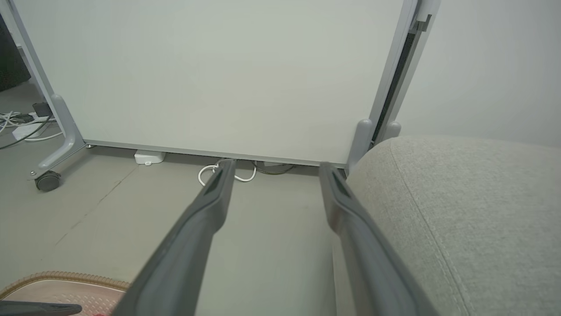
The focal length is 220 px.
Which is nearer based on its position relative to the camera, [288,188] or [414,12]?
[414,12]

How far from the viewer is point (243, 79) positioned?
574 millimetres

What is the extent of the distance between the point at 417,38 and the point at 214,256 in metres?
0.699

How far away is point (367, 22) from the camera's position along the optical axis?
47.2 centimetres

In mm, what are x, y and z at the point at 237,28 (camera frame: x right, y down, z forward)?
(-96, -305, 503)

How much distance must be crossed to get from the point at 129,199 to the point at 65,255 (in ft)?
0.637

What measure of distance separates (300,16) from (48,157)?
2.842 ft

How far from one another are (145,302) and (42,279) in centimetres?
44.1

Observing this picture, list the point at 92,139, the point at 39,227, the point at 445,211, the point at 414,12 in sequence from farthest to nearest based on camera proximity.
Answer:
the point at 92,139, the point at 39,227, the point at 414,12, the point at 445,211

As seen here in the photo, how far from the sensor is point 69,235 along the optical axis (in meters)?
0.528

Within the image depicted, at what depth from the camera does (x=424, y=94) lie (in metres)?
0.549

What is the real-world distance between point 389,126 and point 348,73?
0.198 meters

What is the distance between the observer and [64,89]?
0.638 meters

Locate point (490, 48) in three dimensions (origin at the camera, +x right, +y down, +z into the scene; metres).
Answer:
(0.494, -0.252, 0.467)

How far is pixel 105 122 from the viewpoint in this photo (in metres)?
0.694

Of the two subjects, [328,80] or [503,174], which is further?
[328,80]

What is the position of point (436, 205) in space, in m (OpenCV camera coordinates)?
(0.159, 0.049, 0.210)

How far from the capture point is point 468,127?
0.586 metres

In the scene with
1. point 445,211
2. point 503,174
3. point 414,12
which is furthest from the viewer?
point 414,12

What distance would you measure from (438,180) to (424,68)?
1.356 ft

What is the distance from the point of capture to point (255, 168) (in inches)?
30.47

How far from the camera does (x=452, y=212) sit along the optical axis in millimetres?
197

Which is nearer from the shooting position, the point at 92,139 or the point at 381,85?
the point at 381,85
